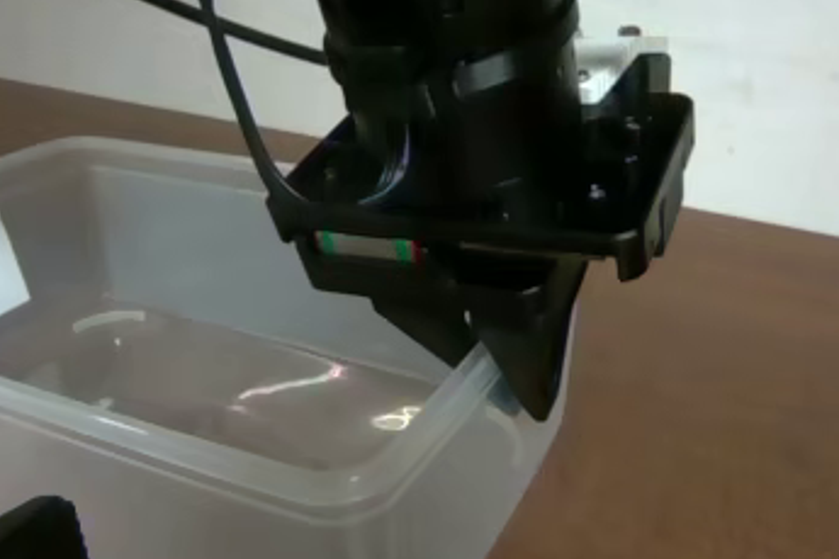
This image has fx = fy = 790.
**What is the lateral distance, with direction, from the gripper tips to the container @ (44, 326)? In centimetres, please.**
22.8 left

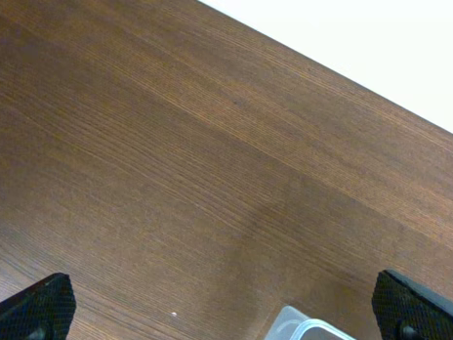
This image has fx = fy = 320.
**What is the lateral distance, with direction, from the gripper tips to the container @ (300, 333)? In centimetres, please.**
6.7 right

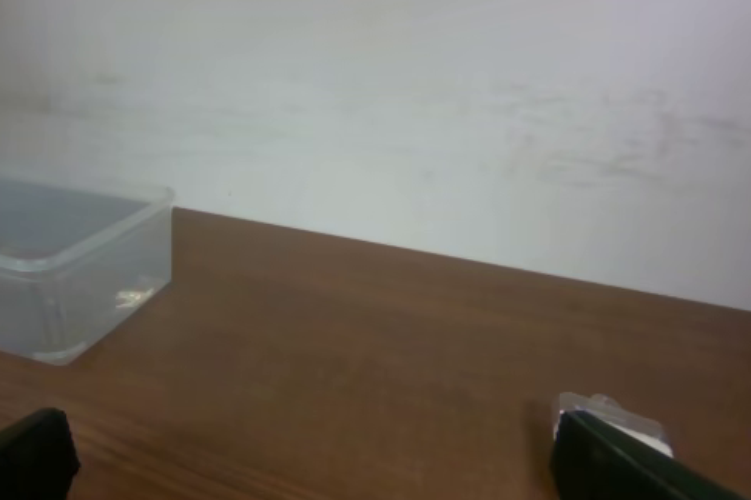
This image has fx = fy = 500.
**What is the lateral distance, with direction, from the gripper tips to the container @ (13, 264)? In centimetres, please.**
21.5 left

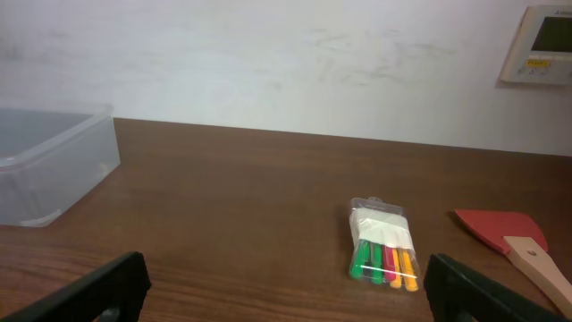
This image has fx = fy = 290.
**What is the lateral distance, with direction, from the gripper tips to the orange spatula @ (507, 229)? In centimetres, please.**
28.0 right

